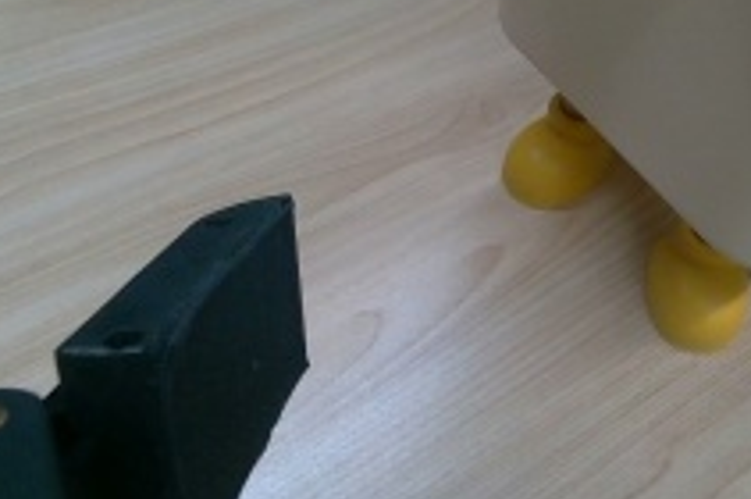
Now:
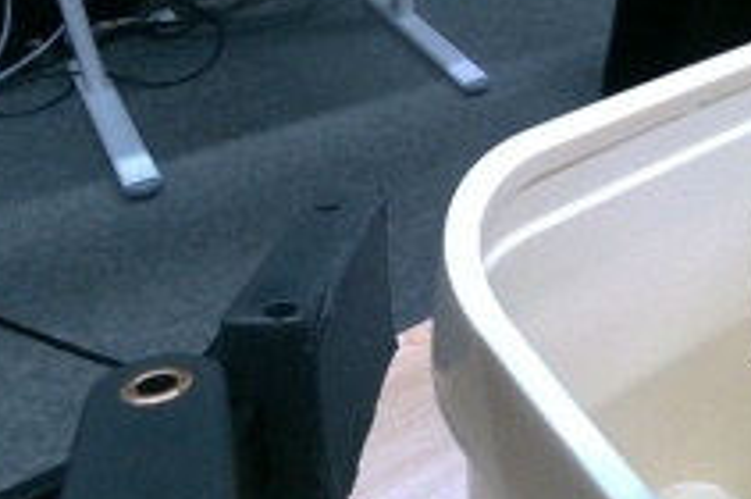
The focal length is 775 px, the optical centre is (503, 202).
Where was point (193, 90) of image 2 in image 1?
out of view
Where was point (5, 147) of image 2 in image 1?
out of view
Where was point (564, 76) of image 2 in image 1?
out of view
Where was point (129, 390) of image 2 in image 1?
on the gripper
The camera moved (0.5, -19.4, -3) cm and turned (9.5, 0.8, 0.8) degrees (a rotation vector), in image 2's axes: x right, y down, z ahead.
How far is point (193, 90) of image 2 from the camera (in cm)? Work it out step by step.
Same point in image 1: out of view, so can't triangulate
Estimated depth ≈ 171.0 cm
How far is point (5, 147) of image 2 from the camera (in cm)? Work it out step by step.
Same point in image 1: out of view, so can't triangulate
Estimated depth ≈ 151.8 cm
